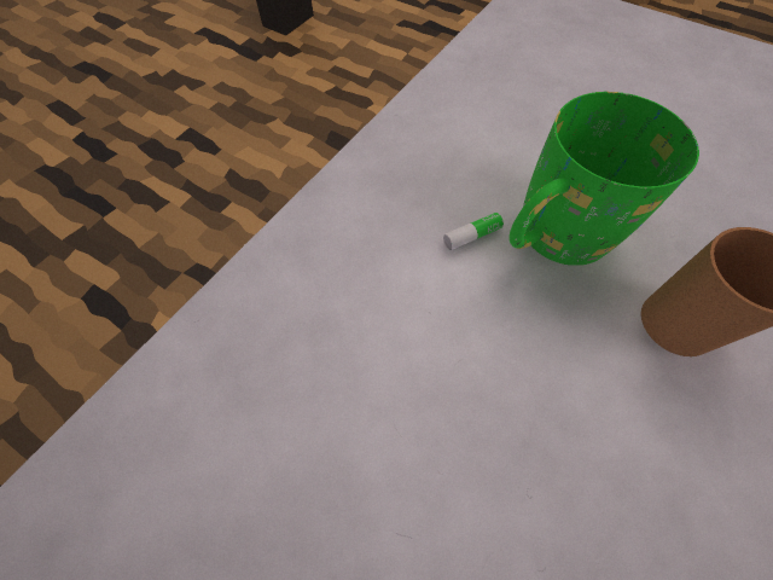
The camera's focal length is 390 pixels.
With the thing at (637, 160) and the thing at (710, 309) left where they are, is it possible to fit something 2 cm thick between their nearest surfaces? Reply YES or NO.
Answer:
YES
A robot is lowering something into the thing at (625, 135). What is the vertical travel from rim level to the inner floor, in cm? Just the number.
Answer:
9
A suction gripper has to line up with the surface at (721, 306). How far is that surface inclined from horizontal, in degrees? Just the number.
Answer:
88
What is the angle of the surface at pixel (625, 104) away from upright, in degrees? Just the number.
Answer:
0
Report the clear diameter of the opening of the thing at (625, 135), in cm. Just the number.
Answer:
9
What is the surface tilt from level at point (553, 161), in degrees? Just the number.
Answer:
90
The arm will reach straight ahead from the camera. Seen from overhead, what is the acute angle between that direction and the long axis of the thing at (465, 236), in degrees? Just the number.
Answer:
64
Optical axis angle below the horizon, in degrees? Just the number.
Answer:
62
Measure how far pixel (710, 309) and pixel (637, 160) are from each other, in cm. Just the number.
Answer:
13
